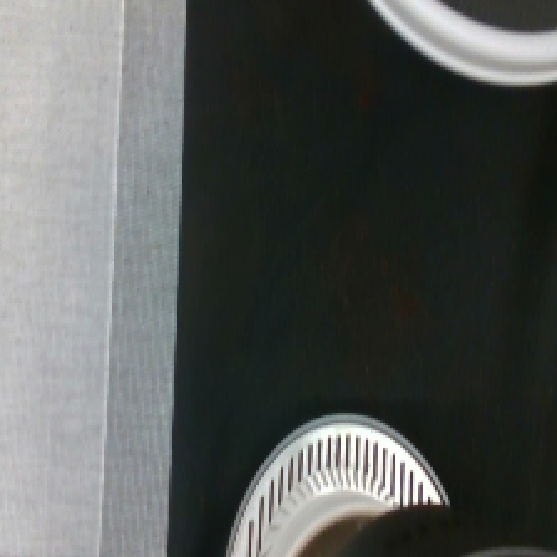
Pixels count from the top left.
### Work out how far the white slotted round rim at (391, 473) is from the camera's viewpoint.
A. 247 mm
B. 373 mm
B

